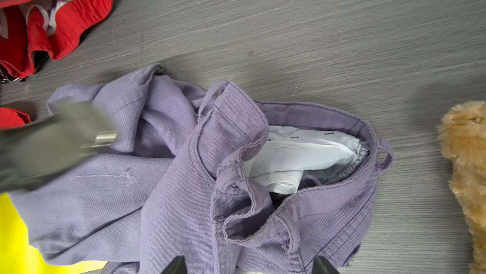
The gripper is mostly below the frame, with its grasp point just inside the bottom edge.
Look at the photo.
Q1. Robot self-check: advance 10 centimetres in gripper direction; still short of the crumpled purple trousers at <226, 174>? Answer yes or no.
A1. No.

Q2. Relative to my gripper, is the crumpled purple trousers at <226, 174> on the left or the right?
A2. Left.

